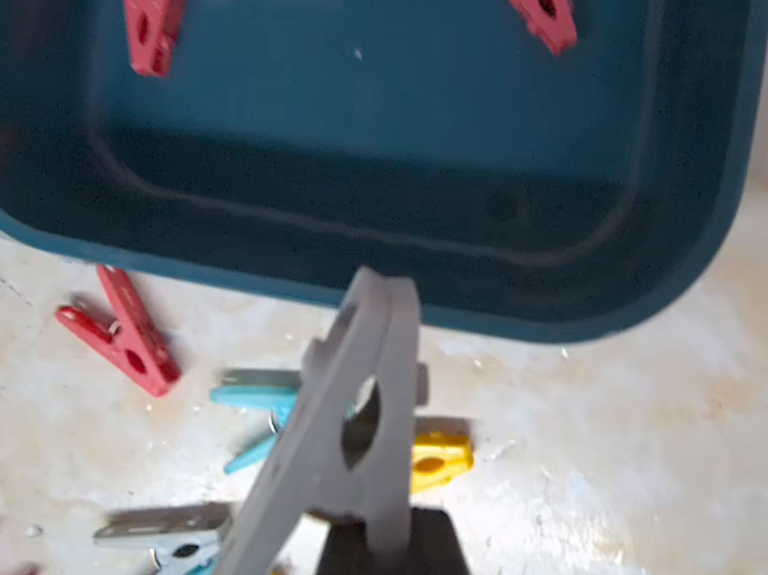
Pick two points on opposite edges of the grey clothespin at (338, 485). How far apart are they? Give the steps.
True size: about 2.1 cm
Edge pixels: (270, 456), (408, 515)
Size in the image = sqrt((408 - 270)^2 + (515 - 456)^2) = 150 px
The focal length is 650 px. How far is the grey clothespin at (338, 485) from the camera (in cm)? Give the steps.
Distance = focal length * true size / size in the image = 650 * 2.1 / 150 = 9.1 cm
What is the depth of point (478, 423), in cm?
24.3
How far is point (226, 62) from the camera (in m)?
0.260
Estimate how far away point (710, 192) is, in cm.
17.8
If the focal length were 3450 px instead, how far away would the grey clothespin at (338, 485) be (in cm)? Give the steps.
Distance = focal length * true size / size in the image = 3450 * 2.1 / 150 = 48.3 cm
